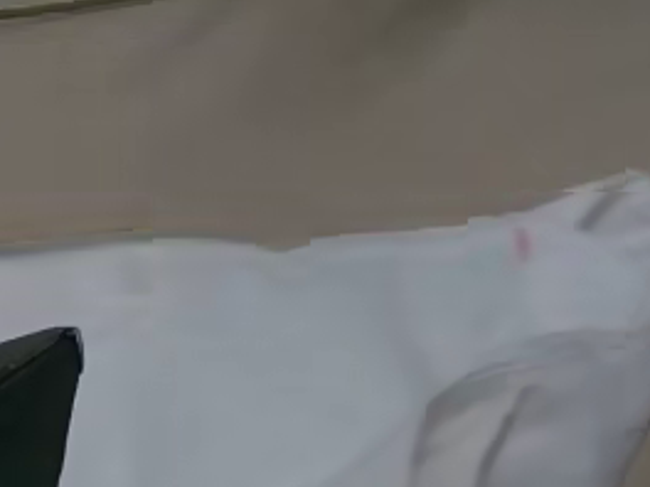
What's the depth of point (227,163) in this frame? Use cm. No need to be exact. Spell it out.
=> thirty-four centimetres
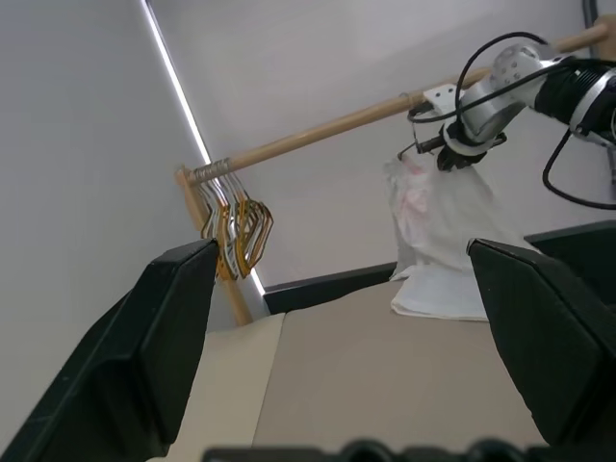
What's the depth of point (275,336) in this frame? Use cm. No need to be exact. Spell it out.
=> sixty-nine centimetres
